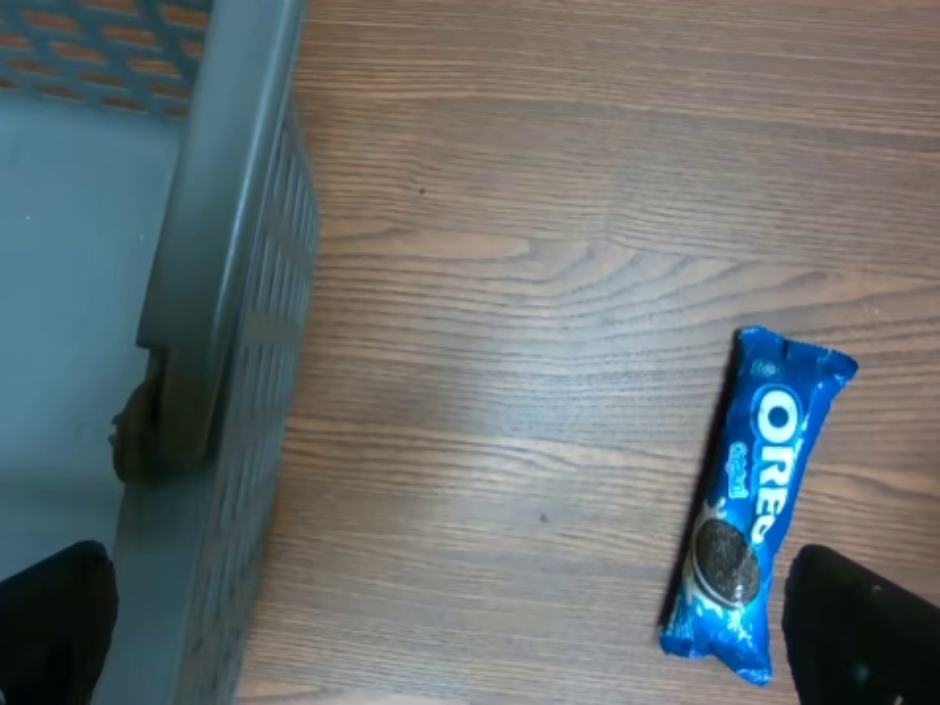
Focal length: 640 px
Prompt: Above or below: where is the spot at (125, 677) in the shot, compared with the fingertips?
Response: below

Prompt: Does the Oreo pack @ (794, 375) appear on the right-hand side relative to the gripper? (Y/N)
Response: Y

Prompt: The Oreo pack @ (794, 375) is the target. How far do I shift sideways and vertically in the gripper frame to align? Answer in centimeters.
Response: right by 20.2 centimeters, then down by 9.8 centimeters

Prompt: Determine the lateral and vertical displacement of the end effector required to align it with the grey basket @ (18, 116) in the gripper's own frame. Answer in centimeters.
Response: left by 25.6 centimeters, then up by 3.4 centimeters

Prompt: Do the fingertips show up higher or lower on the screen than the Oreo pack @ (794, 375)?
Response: lower

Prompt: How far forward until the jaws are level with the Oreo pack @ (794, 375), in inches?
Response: around 9.8 inches

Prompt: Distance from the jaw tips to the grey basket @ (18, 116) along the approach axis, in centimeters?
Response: around 33.3 centimeters

